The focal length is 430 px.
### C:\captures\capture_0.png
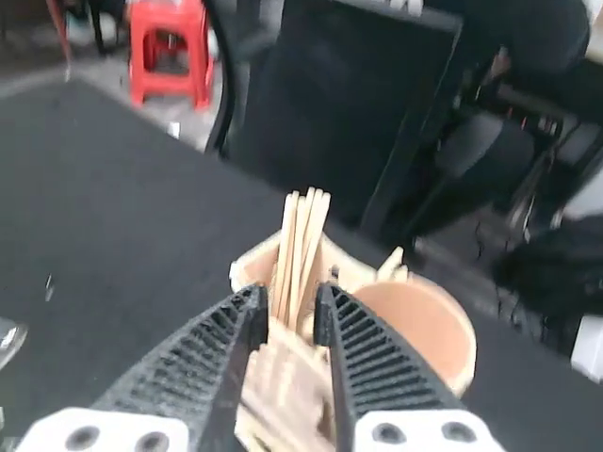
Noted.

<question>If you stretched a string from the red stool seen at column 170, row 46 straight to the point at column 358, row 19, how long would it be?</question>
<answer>1.653 metres</answer>
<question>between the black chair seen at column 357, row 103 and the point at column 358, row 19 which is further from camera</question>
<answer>the black chair seen at column 357, row 103</answer>
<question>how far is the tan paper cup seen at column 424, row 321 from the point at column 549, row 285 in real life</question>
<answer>1.147 metres</answer>
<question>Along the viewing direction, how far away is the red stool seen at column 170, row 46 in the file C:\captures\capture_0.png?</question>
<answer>1.973 metres</answer>
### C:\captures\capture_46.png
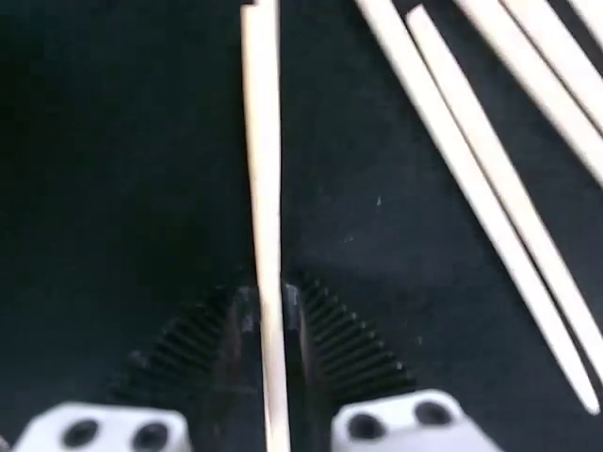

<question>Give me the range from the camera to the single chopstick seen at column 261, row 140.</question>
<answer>0.107 metres</answer>
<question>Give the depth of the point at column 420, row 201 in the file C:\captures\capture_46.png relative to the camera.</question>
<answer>0.115 metres</answer>
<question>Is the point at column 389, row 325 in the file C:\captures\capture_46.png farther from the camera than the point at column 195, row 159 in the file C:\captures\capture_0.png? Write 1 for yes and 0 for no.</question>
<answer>0</answer>
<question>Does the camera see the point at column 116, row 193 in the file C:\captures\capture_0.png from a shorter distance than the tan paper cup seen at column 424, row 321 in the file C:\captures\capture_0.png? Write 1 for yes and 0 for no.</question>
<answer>0</answer>
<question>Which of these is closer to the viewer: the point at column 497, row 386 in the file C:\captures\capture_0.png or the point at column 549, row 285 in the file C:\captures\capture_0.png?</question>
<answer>the point at column 497, row 386 in the file C:\captures\capture_0.png</answer>
